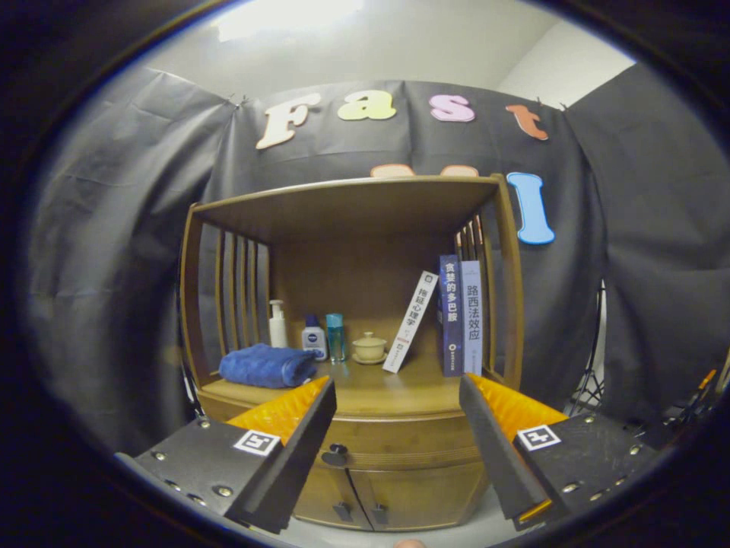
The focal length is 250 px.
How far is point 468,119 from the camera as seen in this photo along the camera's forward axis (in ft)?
2.453

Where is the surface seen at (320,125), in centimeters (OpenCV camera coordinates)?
(-19.9, -67.0, 80.7)

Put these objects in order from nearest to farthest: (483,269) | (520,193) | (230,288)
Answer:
(483,269)
(230,288)
(520,193)

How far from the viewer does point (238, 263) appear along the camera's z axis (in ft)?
1.798

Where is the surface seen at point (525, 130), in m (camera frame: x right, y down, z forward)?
(0.641, -0.720, 0.718)

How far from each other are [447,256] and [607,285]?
32.35 inches

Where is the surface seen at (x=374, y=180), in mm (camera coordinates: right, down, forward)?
(10, -154, 335)

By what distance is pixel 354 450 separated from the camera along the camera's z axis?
0.278 metres

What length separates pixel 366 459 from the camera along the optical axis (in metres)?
0.273

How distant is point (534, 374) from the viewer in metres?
0.631

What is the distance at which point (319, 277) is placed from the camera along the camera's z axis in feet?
2.235

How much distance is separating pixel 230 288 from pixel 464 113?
1.082 m

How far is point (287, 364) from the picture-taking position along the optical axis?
1.327ft

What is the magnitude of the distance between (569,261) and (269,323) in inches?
37.45

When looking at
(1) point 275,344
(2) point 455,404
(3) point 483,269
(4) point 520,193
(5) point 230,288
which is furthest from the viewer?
(4) point 520,193

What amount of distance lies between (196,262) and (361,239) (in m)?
0.428

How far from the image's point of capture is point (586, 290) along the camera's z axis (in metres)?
0.627

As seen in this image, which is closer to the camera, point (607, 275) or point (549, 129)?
point (607, 275)

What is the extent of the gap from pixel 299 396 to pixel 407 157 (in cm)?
83.1

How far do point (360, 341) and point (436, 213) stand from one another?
363 millimetres

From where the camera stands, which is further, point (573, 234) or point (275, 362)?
point (573, 234)

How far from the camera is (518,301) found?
282 millimetres

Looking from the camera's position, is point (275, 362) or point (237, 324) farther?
point (237, 324)
